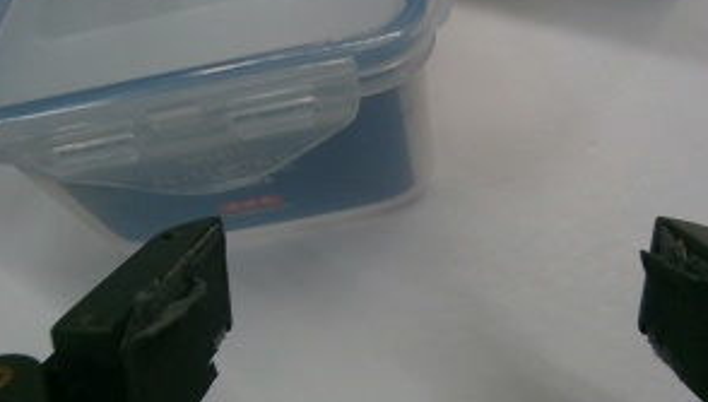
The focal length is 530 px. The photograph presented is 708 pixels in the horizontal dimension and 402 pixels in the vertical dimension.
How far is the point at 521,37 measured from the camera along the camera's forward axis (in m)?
0.208

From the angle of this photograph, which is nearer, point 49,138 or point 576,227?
point 49,138

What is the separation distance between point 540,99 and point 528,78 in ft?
0.040

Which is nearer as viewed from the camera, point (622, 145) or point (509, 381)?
point (509, 381)

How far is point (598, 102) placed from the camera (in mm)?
181

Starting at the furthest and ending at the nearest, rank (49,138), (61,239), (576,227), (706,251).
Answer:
(61,239)
(576,227)
(49,138)
(706,251)

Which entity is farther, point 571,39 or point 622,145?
point 571,39

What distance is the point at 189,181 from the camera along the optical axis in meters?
0.149

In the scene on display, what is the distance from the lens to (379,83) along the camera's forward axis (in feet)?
0.415

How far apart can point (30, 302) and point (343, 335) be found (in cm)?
10.8

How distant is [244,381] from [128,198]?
0.064m

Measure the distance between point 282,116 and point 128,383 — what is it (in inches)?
3.14

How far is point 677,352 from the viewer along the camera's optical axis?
0.079 metres

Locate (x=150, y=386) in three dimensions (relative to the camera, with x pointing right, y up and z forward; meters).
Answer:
(-0.026, -0.024, 0.069)

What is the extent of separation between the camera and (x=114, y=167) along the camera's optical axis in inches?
5.38

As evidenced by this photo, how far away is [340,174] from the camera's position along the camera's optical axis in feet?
0.521

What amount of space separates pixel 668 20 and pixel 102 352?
22.2 cm

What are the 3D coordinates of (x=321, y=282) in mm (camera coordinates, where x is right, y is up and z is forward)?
(-10, -25, 162)

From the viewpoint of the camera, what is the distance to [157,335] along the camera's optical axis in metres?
0.071

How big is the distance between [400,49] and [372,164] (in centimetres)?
4.3

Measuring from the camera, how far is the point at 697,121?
16.8cm

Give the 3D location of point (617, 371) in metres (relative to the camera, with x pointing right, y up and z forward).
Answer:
(0.068, -0.044, 0.129)

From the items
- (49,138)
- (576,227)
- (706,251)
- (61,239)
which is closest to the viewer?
(706,251)
